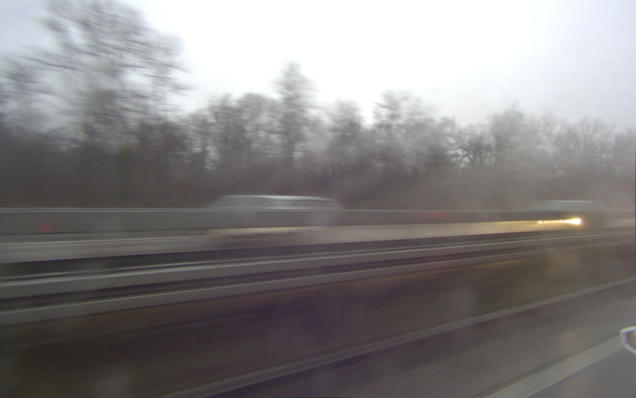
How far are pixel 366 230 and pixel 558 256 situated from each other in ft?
19.5

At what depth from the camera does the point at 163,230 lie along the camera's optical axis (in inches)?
125

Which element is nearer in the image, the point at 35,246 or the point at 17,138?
the point at 35,246

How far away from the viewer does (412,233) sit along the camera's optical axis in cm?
567

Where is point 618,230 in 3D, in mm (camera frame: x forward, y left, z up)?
(8228, -7512, -703)

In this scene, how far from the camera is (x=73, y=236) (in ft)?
9.08

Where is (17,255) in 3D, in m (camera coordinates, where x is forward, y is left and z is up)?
(2.64, 2.45, -0.42)

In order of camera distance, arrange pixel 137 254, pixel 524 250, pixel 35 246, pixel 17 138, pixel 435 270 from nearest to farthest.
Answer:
pixel 35 246, pixel 137 254, pixel 435 270, pixel 524 250, pixel 17 138

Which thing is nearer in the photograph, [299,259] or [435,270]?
[299,259]

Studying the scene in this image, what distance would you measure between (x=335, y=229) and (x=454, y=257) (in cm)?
203

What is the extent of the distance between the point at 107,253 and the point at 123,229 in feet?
2.06

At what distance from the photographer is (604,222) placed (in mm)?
8799

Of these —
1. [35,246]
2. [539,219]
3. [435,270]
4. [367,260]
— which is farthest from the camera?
[539,219]

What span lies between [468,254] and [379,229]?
165 cm

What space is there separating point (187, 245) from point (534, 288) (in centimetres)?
526

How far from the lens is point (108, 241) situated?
286 cm

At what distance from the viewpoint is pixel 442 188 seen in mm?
45111

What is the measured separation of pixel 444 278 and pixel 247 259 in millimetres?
3304

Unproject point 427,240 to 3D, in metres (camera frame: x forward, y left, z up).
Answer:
(5.80, -1.91, -0.66)

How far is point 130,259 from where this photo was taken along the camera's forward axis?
3430mm

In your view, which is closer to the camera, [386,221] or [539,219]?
[386,221]

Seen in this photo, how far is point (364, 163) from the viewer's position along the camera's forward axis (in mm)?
41561

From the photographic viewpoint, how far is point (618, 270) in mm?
6850
